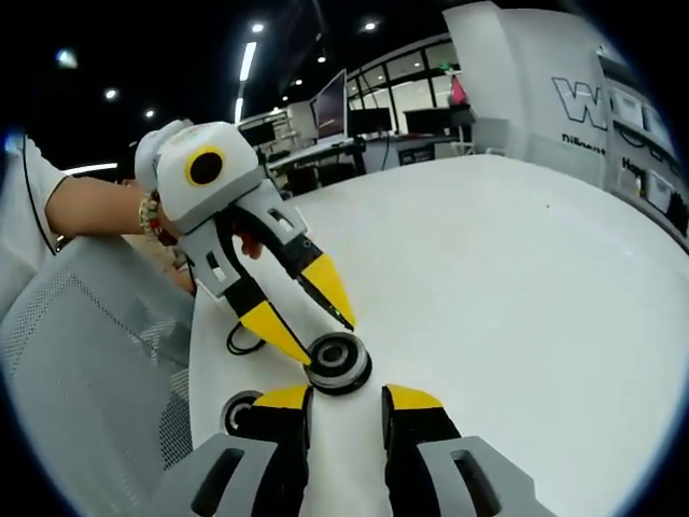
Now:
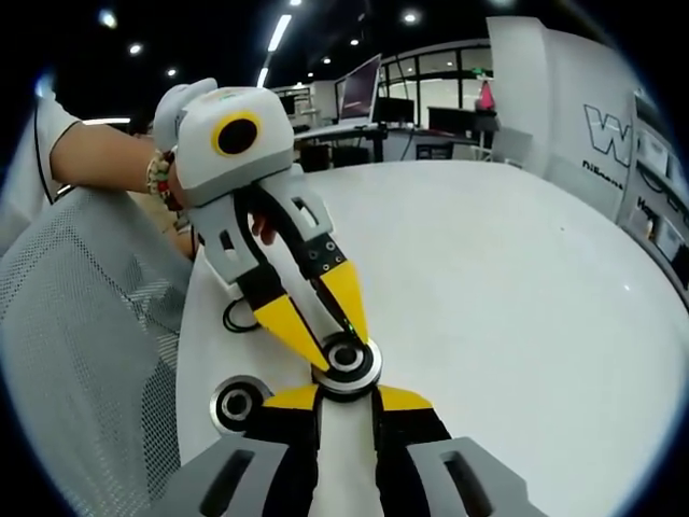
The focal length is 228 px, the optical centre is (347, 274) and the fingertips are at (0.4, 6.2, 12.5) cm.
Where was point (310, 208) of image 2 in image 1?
[285, 215]
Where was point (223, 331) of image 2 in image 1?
[228, 355]
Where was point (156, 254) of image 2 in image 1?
[158, 292]
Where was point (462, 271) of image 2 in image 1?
[447, 265]
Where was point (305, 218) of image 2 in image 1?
[281, 225]
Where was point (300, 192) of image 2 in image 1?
[274, 203]
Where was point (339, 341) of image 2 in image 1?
[327, 341]
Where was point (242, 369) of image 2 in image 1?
[247, 386]
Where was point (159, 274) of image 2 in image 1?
[166, 312]
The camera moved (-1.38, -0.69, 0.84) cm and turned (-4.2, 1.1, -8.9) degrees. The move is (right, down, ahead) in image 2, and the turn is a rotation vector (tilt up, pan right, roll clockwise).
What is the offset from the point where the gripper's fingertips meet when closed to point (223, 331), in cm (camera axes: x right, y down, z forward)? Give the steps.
In image 1: (228, 355)
Lens distortion: too large to triangulate
Depth ≈ 16.6 cm
Right of the camera ≈ -10.3 cm
Down from the camera ≈ 4.7 cm
From the fingertips = (right, down, depth) − fingertips = (-10.3, 4.7, 16.6) − (0.4, 6.2, 12.5) = (-10.7, -1.5, 4.1) cm
Is that point where the fingertips would close? no
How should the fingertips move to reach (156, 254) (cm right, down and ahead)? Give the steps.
In image 1: (158, 292)
Lens distortion: too large to triangulate
Depth ≈ 20.8 cm
Right of the camera ≈ -23.5 cm
Down from the camera ≈ -2.5 cm
From the fingertips = (right, down, depth) − fingertips = (-23.5, -2.5, 20.8) − (0.4, 6.2, 12.5) = (-23.9, -8.7, 8.3) cm
Is that point where the fingertips would close? no
